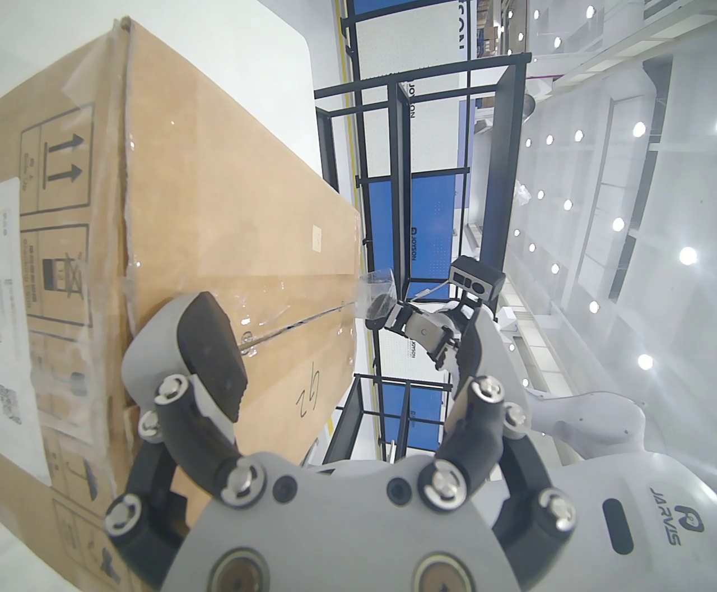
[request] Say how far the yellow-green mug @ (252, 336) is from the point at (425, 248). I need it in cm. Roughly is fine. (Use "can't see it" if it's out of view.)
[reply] can't see it
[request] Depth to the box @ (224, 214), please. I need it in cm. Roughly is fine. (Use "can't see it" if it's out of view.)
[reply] 13 cm.
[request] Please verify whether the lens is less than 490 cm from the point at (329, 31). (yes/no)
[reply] Yes.
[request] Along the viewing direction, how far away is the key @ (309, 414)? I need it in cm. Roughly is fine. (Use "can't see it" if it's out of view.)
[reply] can't see it
